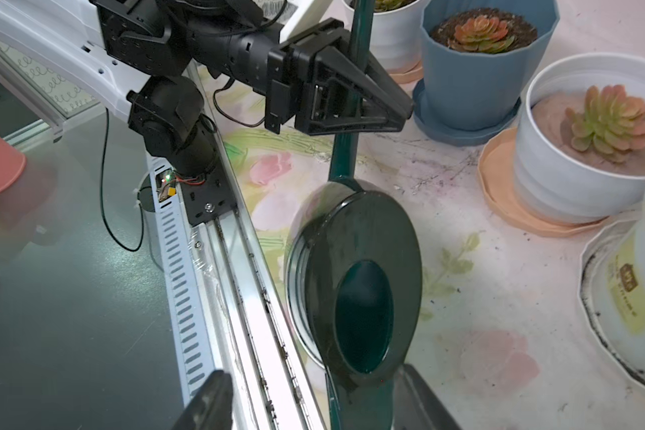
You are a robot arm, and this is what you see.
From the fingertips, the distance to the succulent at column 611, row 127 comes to 32.4 centimeters.
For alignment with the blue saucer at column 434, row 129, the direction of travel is right.
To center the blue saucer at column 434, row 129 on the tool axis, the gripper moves 16.4 centimeters to the right and 4.2 centimeters down.
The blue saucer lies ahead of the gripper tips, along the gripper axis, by 37.4 centimeters.
